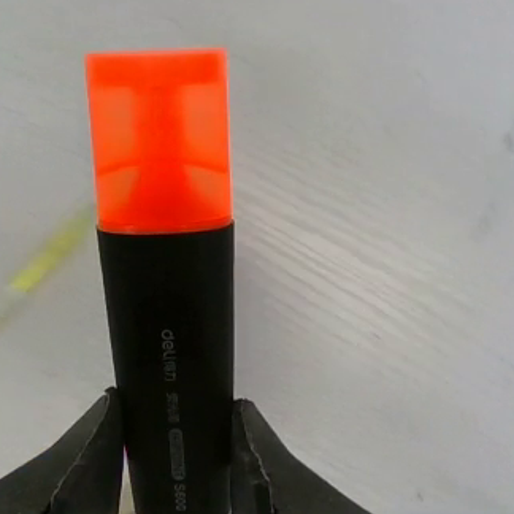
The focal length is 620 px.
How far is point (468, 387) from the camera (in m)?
0.24
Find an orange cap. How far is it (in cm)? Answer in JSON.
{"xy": [157, 103], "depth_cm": 11.4}
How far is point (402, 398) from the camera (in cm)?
24.7
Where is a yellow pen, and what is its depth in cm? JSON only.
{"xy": [72, 230], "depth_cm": 24.3}
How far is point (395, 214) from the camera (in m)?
0.24
